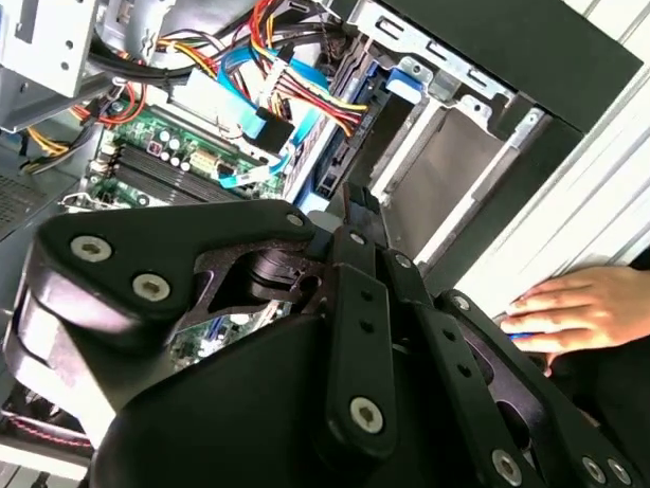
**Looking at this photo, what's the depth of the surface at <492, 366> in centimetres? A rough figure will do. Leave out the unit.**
11

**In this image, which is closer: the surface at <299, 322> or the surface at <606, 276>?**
surface at <299, 322>

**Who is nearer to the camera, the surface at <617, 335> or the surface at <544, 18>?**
surface at <544, 18>

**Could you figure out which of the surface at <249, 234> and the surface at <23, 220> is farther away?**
surface at <23, 220>

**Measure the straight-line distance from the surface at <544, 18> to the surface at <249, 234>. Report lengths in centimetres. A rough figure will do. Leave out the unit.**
16

